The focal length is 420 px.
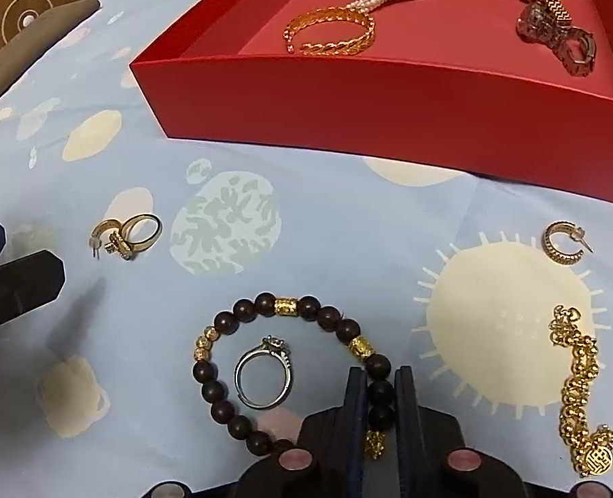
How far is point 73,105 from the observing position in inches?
10.58

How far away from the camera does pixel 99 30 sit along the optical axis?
355 mm

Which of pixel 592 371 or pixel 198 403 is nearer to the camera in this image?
pixel 592 371

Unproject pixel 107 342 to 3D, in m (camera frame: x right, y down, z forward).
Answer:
(-0.081, 0.036, 0.153)

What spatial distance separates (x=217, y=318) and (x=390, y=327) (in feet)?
0.198

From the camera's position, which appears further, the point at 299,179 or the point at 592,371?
the point at 299,179

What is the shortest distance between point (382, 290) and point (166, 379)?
0.273ft

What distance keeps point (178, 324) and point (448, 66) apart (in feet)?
0.429

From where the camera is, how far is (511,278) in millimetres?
133

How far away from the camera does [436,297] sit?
0.444ft

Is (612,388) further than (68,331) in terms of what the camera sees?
No

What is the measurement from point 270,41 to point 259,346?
0.658 feet

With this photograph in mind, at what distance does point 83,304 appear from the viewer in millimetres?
166

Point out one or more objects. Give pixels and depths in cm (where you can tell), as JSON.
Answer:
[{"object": "brown notebook", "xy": [18, 60]}, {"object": "gold cuff", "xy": [331, 30], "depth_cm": 24.3}, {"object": "red box", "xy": [380, 101], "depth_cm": 14.5}, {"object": "gold chain", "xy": [580, 393]}, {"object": "dark bead bracelet", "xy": [271, 365]}, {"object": "watch", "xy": [556, 25], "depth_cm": 19.6}]

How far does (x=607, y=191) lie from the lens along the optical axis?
0.434ft

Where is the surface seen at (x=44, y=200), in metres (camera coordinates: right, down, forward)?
(-0.158, -0.030, 0.213)

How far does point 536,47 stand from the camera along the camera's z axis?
202 millimetres

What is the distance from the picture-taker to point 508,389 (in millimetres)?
113
